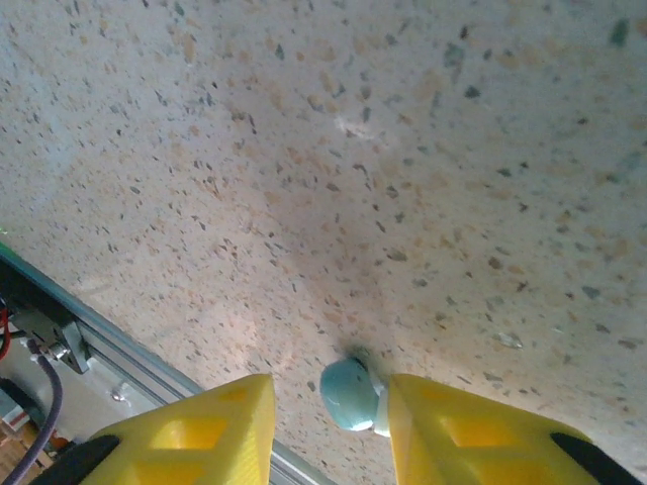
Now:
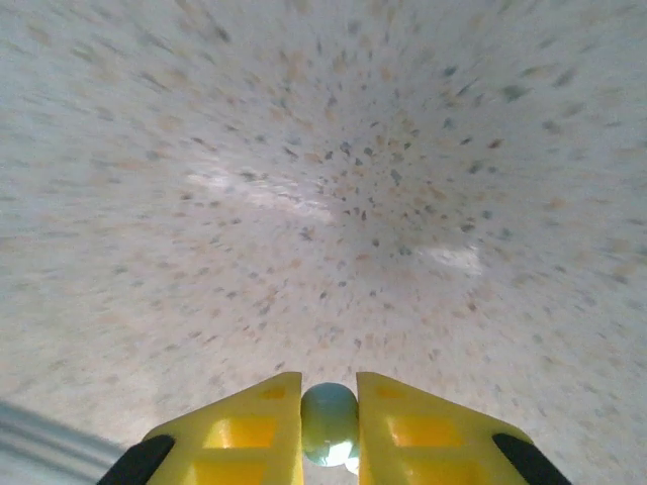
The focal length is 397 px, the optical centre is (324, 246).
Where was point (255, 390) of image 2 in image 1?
on the gripper
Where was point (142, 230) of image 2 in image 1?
[485, 198]
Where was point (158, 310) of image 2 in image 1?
[439, 329]
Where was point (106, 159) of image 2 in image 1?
[480, 41]
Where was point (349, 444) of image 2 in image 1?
moved
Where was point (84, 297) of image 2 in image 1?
[313, 281]
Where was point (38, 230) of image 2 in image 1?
[275, 173]
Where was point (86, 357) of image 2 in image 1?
[283, 351]
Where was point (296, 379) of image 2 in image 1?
on the gripper
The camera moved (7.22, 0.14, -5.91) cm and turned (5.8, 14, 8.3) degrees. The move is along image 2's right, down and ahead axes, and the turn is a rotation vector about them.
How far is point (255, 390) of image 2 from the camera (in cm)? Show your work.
In image 1: it moves with the camera, so can't triangulate
Depth: about 8.0 cm
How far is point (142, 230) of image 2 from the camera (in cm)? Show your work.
In image 1: (485, 198)
Lens distortion: small
With the camera's turn undone = (485, 198) rotated by (-5.8, -14, -8.3) degrees = (375, 226)
Shift in x = 375 - 142 = 233 px
Pixels from centre = 375 - 324 = 51 px
Depth = (focal length * move right - pixels from centre * move ahead) / shift = (397 * 7.22 - 51 * (-5.91)) / 233 = (2866.34 - (-301.41)) / 233 = 3167.75 / 233 = 13.6 cm
